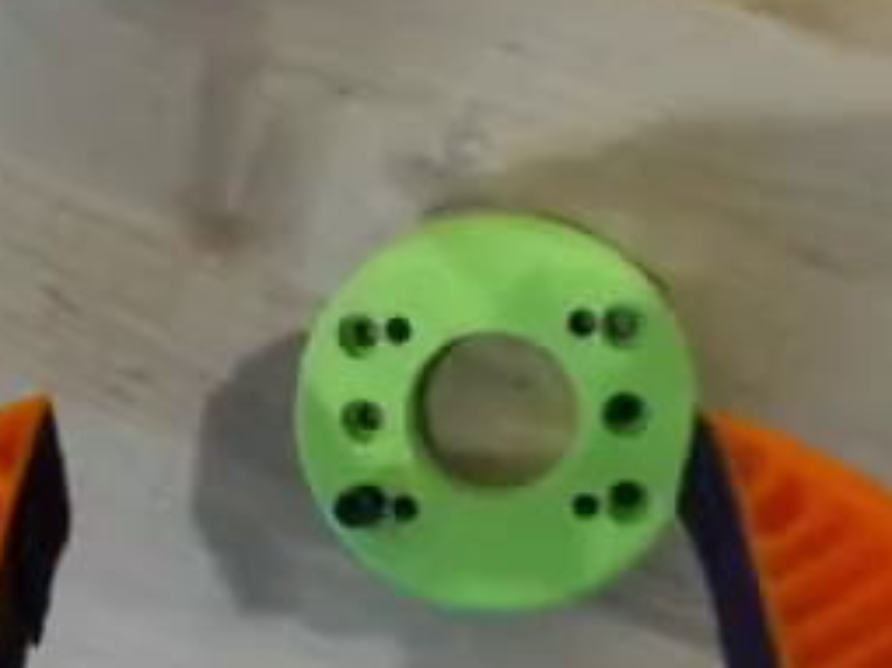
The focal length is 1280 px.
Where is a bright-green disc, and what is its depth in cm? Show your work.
Pixel: (473, 543)
Edges: (295, 412), (694, 412)
Apparent size = 694 − 295 = 399 px
True size ≈ 8.7 cm
Depth = focal length × true size / apparent size = 1280 × 8.7 / 399 = 27.9 cm
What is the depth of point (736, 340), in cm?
29.1
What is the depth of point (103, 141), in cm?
31.1
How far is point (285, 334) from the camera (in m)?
0.308
